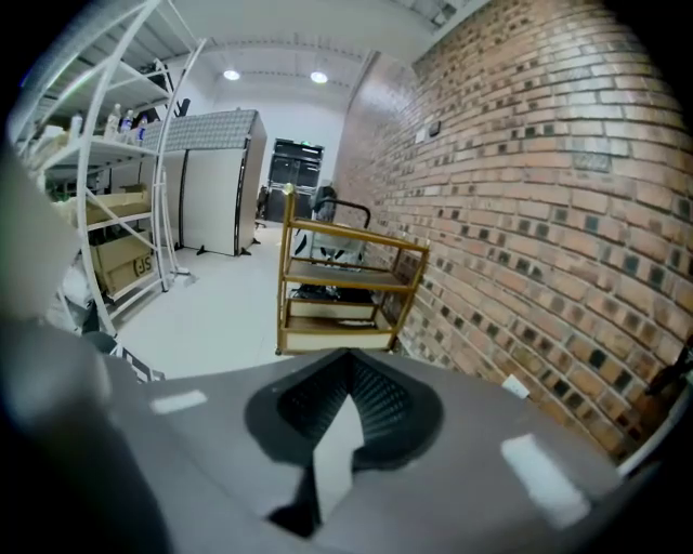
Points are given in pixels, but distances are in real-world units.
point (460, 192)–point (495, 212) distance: 0.21 m
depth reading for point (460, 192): 0.62 m
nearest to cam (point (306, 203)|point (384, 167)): point (384, 167)
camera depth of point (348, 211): 2.56 m
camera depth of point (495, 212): 0.47 m
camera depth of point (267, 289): 1.36 m
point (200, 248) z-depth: 1.72 m
